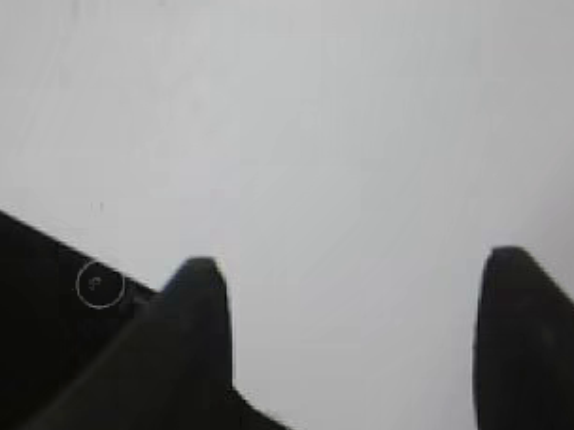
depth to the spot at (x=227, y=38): 39.9 cm
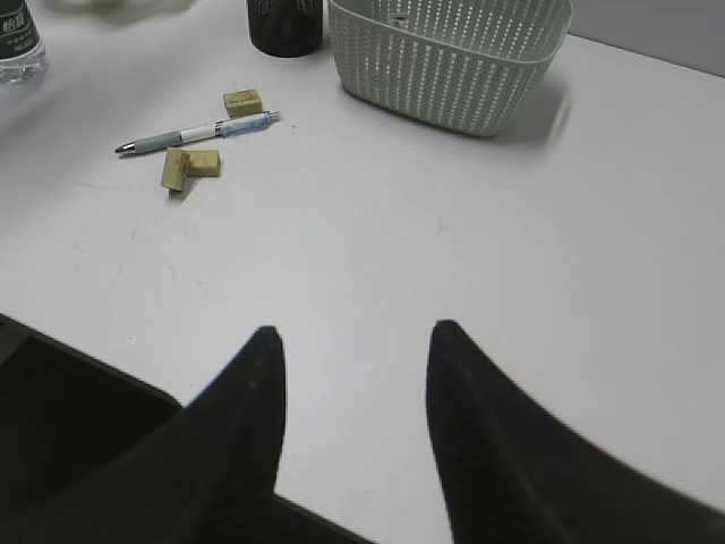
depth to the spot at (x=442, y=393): 10.7 cm
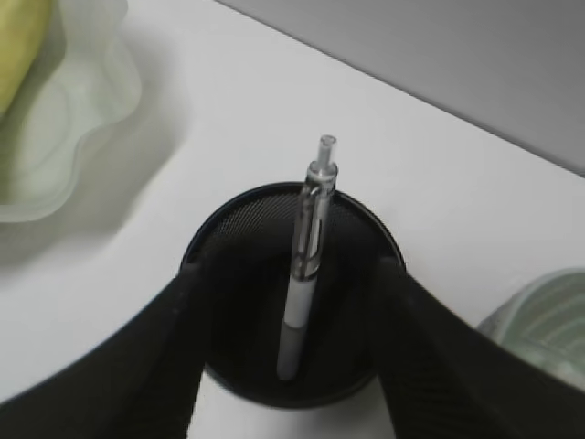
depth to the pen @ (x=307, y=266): 15.6 cm
